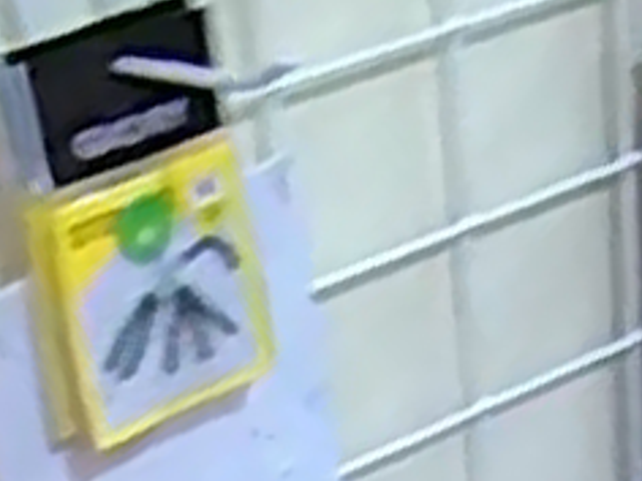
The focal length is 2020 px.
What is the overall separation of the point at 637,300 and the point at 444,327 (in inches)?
2.44

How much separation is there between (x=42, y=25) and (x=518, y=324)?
18.8 centimetres

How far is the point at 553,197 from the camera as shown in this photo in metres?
0.58

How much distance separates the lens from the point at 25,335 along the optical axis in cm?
47.5

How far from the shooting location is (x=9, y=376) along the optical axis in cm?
47.9

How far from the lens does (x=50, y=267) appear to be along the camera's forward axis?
46.2cm

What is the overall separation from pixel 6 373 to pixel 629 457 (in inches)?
9.19

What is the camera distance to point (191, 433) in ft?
1.72

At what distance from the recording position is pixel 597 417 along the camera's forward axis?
0.62m

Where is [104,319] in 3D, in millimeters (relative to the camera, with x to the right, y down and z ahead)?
(-50, 18, 468)

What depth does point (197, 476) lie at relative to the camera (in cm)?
52.8

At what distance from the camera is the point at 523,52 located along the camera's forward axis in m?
0.56

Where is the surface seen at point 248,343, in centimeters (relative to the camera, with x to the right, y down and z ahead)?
(-1.7, 2.5, 49.2)

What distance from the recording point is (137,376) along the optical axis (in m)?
0.47

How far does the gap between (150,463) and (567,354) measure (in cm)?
14.9

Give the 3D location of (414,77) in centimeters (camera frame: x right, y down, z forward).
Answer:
(2.5, -4.4, 54.6)

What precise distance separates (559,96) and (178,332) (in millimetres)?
150
